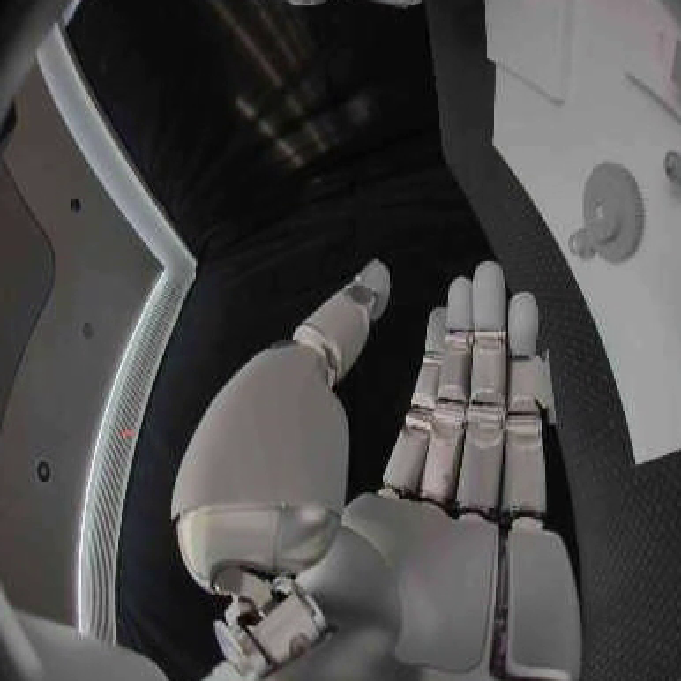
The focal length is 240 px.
Query: Need to know how much deeper point (302, 140) is than point (528, 191). Round it.
Result: approx. 87 centimeters
Query: Give me the range from the camera to point (364, 214). Round it.
Result: approx. 112 centimeters
Query: What is the depth value of point (316, 246)? Round it.
Result: approx. 114 centimeters
